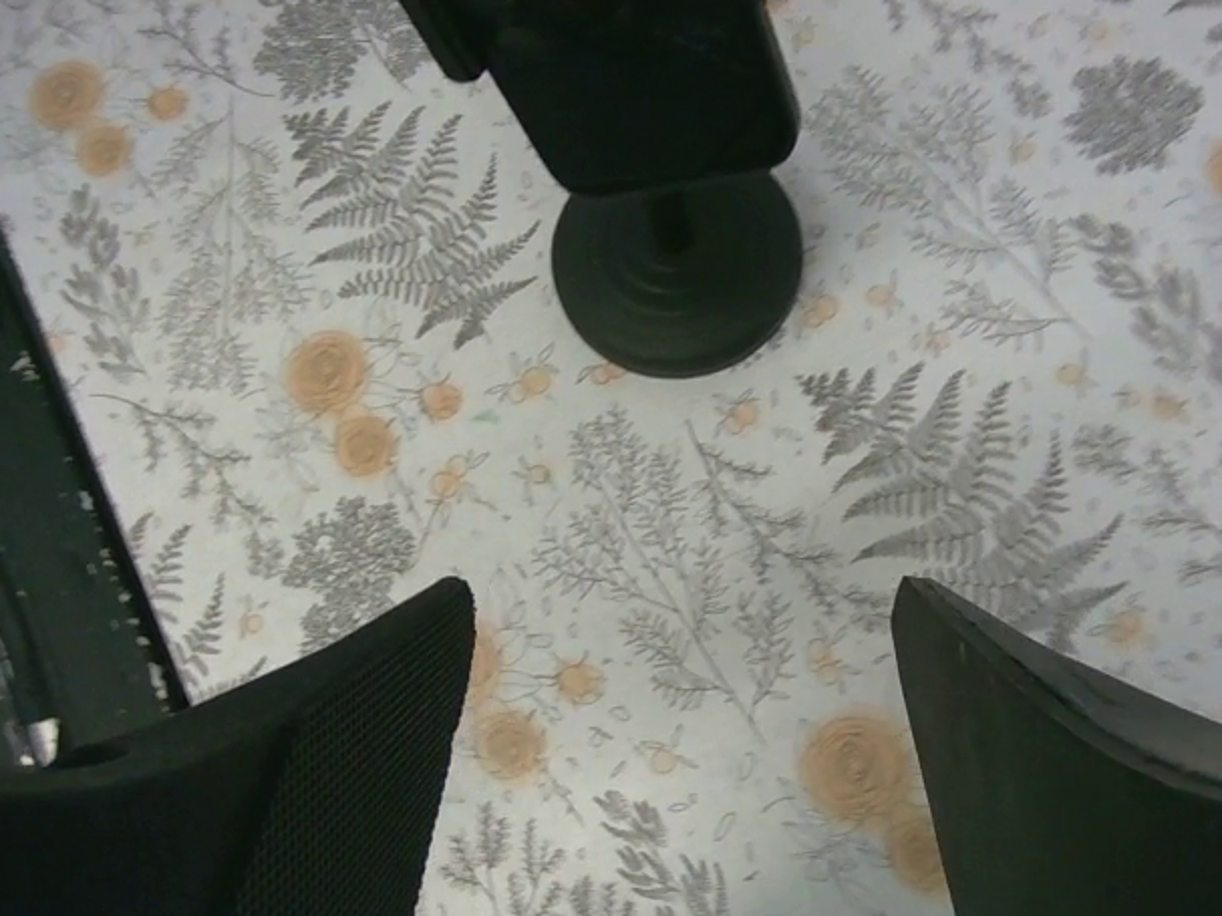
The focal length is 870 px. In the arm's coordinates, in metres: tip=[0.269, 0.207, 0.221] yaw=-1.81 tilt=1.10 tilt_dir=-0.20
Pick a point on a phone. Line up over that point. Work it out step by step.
Phone: at (643, 79)
Where the gripper would land: (729, 651)
Offset right in the picture ≈ -0.011 m
Offset up in the picture ≈ 0.123 m
Picture right, in the arm's axes = (cos(yaw), sin(yaw)) = (cos(-1.81), sin(-1.81)) = (-0.237, -0.972)
Picture up, in the arm's axes = (-sin(yaw), cos(yaw)) = (0.972, -0.237)
Move = offset right · picture right + offset up · picture up = -0.011 · (-0.237, -0.972) + 0.123 · (0.972, -0.237) = (0.122, -0.018) m
New position = tip + move = (0.269, 0.207) + (0.122, -0.018) = (0.391, 0.189) m
Length of the move = √(0.122² + (-0.018)²) = 0.123 m
Lined up before the move (within 0.02 m)? 0.123 ≥ 0.02, so no
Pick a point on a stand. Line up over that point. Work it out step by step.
Stand: at (679, 258)
Where the gripper would land: (729, 651)
Offset right in the picture ≈ -0.019 m
Offset up in the picture ≈ 0.165 m
Picture right, in the arm's axes = (cos(yaw), sin(yaw)) = (cos(-1.81), sin(-1.81)) = (-0.237, -0.972)
Picture up, in the arm's axes = (-sin(yaw), cos(yaw)) = (0.972, -0.237)
Move = offset right · picture right + offset up · picture up = -0.019 · (-0.237, -0.972) + 0.165 · (0.972, -0.237) = (0.165, -0.021) m
New position = tip + move = (0.269, 0.207) + (0.165, -0.021) = (0.434, 0.186) m
Length of the move = √(0.165² + (-0.021)²) = 0.166 m
Lined up before the move (within 0.02 m)? 0.166 ≥ 0.02, so no
